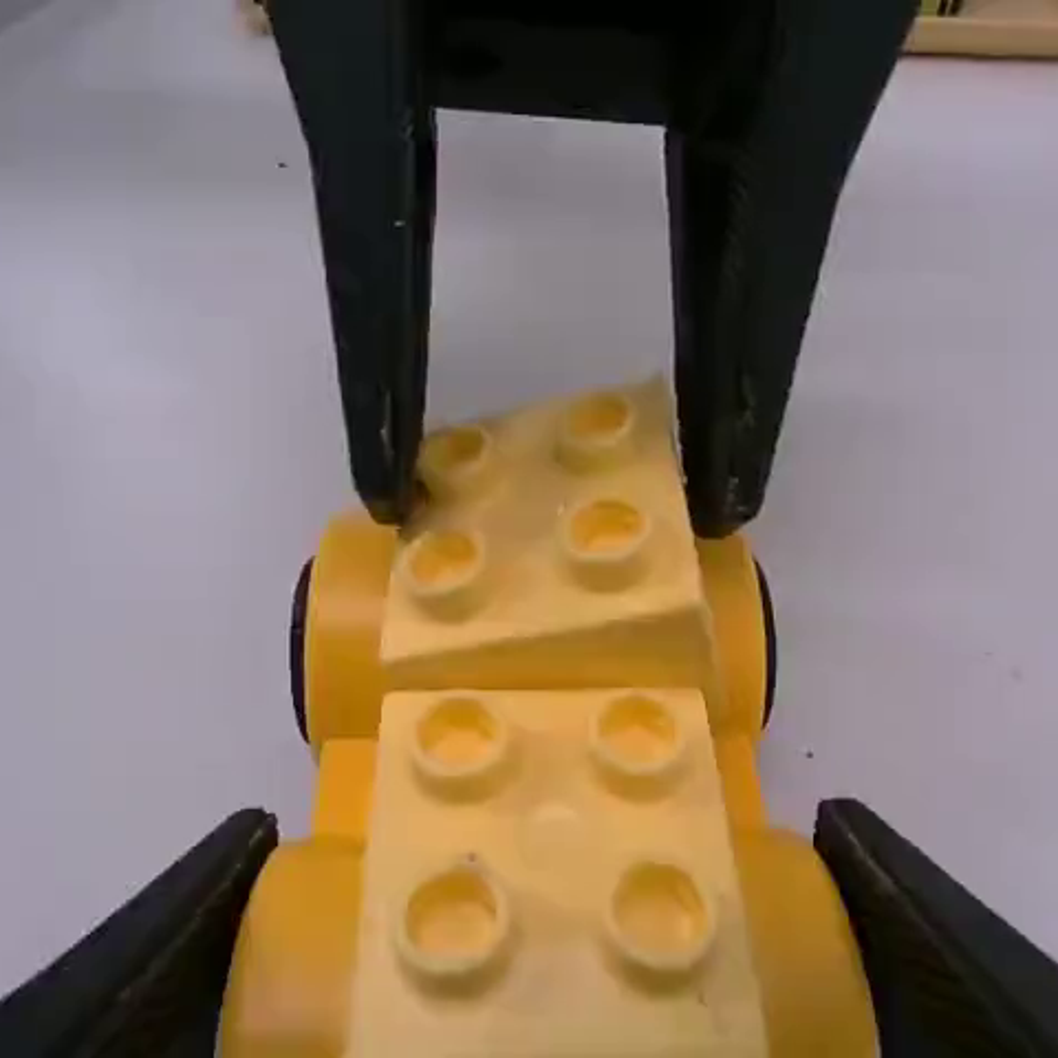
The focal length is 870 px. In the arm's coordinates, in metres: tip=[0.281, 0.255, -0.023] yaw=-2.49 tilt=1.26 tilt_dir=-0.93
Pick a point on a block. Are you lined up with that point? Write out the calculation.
Block: pixel (549, 856)
Where the gripper would land if lowered vertically: (557, 856)
Gap right in the image: about -0.001 m
Gap up in the image: about -0.011 m
Image right, in the arm's axes = (cos(yaw), sin(yaw)) = (cos(-2.49), sin(-2.49)) = (-0.795, -0.606)
Image up, in the arm's axes = (-sin(yaw), cos(yaw)) = (0.606, -0.795)
Move = gap right * image right + gap up * image up = -0.001 * (-0.795, -0.606) + (-0.011) * (0.606, -0.795) = (-0.006, 0.009) m
Goal = tip + move = (0.281, 0.255) + (-0.006, 0.009) = (0.275, 0.264) m
Distance to move = sqrt((-0.006)^2 + 0.009^2) = 0.011 m
Lined up (within 0.02 m)? 0.011 < 0.02, so yes
